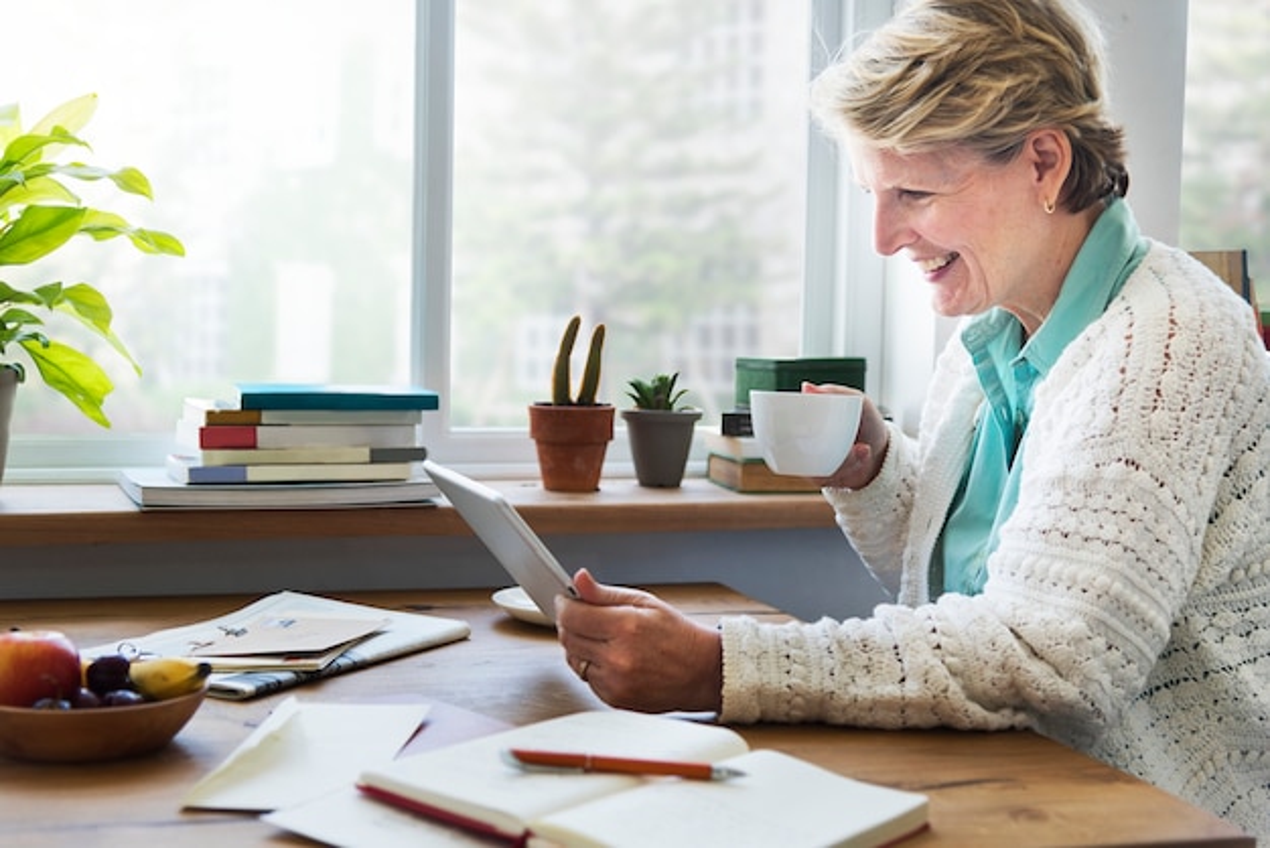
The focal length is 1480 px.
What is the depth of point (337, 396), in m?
1.927
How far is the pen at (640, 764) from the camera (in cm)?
108.7
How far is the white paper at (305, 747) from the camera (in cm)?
118.1
